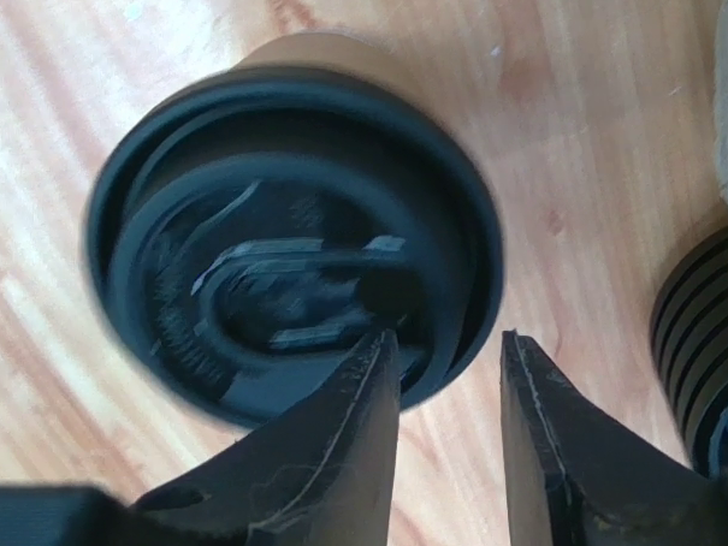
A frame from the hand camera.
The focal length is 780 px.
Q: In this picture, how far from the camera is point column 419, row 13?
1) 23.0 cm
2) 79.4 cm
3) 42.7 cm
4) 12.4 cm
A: 1) 23.0 cm
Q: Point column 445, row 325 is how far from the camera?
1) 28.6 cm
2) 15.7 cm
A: 2) 15.7 cm
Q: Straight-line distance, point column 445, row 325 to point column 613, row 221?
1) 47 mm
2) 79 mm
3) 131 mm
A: 3) 131 mm
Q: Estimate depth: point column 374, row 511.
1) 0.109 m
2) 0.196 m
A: 1) 0.109 m
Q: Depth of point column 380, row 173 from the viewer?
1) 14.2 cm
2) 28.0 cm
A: 1) 14.2 cm
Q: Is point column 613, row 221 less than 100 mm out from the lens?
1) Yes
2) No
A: 2) No
